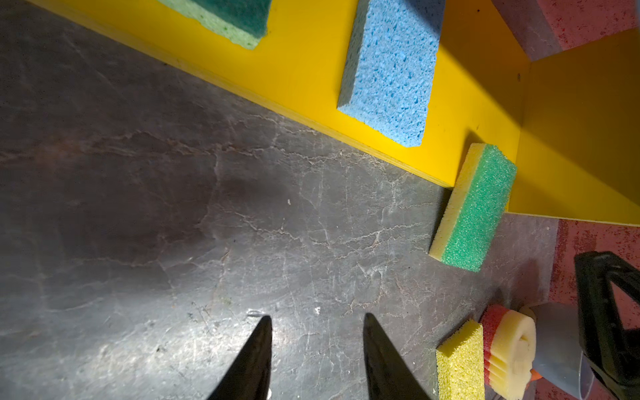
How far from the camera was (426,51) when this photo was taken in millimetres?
174

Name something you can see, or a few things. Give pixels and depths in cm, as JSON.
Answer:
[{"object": "round cream sponge", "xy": [509, 350], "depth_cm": 27.1}, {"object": "dark green sponge", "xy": [235, 14], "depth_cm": 9.9}, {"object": "blue sponge", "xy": [391, 69], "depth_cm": 15.7}]

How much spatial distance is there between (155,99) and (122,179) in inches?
1.56

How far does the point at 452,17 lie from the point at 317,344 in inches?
11.66

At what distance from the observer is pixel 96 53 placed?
0.10 meters

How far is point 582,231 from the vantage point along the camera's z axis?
0.48 m

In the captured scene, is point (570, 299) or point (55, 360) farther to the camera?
point (570, 299)

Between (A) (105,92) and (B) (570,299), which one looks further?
(B) (570,299)

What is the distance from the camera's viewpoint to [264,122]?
5.50 inches

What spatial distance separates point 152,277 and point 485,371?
0.38 metres

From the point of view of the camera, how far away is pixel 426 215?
0.758 feet

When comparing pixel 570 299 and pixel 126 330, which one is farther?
pixel 570 299

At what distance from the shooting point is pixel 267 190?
14.3cm

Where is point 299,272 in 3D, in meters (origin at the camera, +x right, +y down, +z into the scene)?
(-0.013, 0.048, 0.158)

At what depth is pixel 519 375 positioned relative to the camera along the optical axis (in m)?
0.29

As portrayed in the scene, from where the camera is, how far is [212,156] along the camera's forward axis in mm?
126

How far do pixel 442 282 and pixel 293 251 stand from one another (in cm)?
19.5

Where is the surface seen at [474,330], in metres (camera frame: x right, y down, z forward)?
(0.190, 0.149, 0.272)
